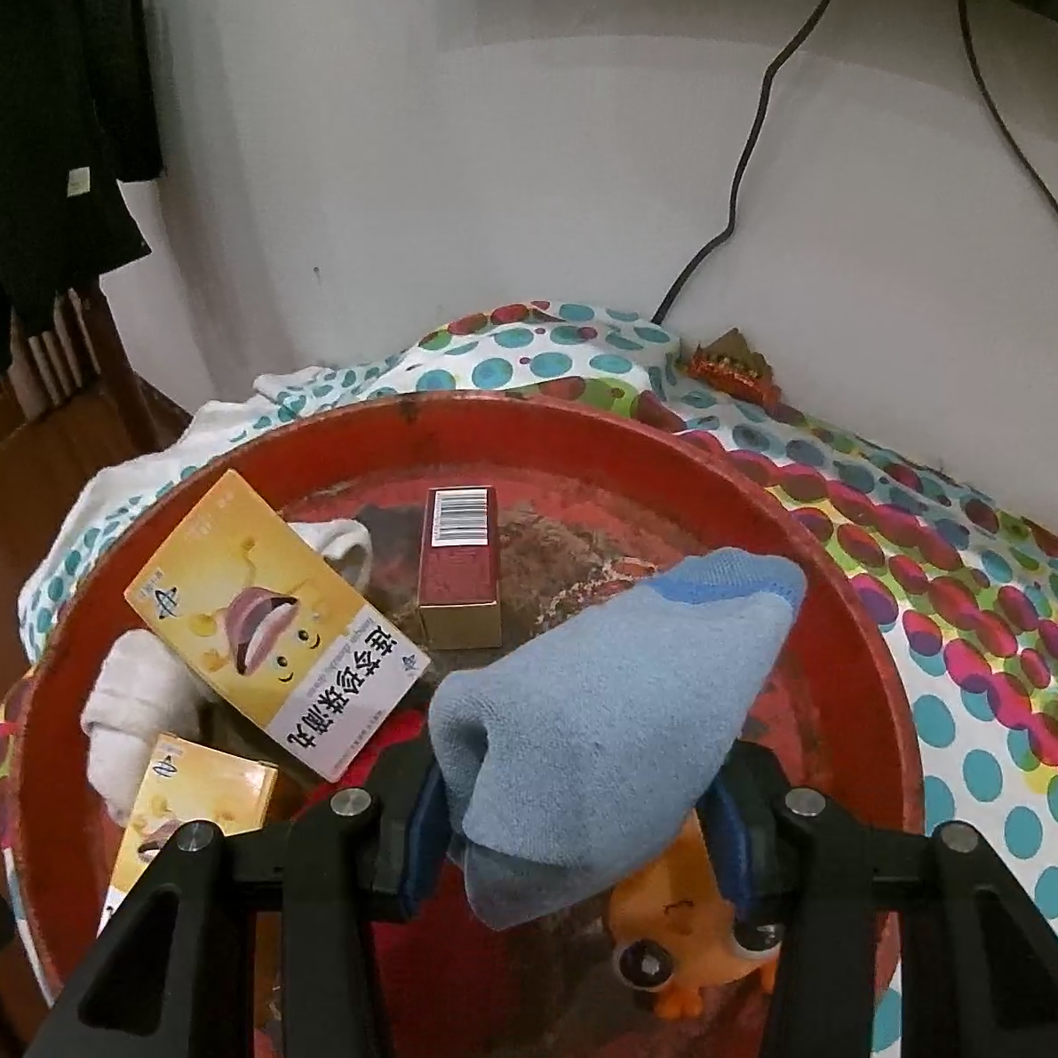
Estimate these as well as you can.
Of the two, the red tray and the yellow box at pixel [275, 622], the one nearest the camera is the yellow box.
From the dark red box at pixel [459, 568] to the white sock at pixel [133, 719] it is 0.134 metres.
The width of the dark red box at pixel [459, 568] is 0.030 metres.
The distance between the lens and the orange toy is 0.104 metres.
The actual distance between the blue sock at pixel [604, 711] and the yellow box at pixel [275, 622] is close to 0.106 metres.
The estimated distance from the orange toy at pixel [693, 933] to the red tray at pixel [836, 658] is 0.113 metres.
